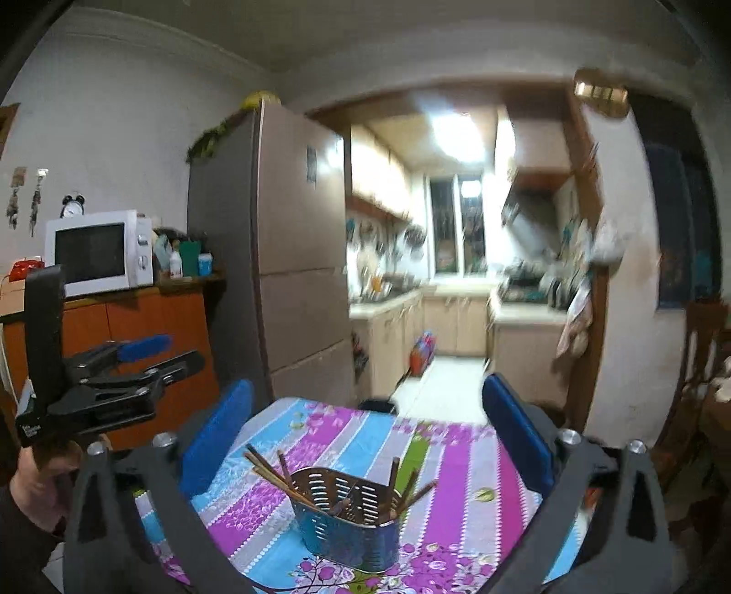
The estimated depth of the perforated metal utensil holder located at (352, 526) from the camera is 235 millimetres.
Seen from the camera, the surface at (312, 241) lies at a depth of 1148 millimetres.
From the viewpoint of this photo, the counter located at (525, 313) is 1568 millimetres away.
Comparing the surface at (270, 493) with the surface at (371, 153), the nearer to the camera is the surface at (270, 493).
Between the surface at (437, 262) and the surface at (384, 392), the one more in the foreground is the surface at (384, 392).
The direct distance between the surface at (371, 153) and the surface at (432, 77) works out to 1161 millimetres.
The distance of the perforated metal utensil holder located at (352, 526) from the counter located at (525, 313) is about 1683 millimetres.
